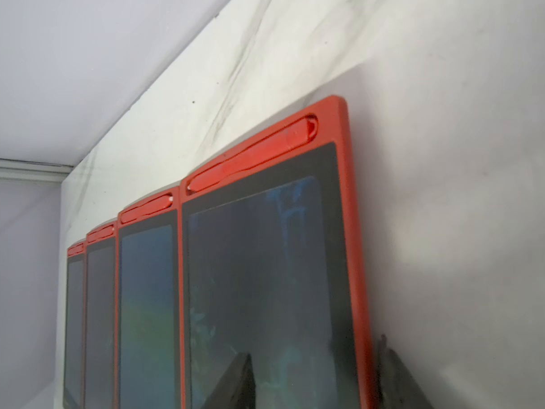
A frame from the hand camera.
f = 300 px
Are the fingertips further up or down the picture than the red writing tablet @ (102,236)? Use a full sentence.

In the picture, the fingertips appear further down.

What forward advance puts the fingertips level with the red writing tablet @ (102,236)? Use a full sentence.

Measured along the approach axis, the fingertips are short of the red writing tablet @ (102,236) by 218 mm.

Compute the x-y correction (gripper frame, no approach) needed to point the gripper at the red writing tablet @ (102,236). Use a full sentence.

The gripper should go 235 mm to the left and 100 mm down.

